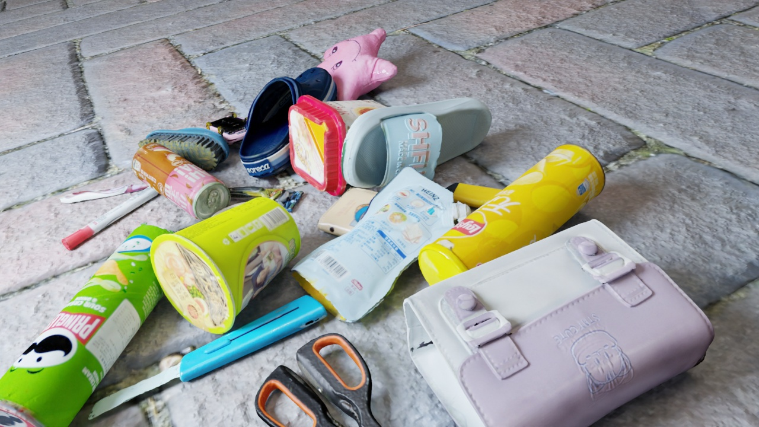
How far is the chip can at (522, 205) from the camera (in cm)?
55.5
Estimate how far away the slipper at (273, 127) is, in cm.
82.1
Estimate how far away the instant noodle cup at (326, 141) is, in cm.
72.8
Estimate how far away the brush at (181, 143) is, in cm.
82.2
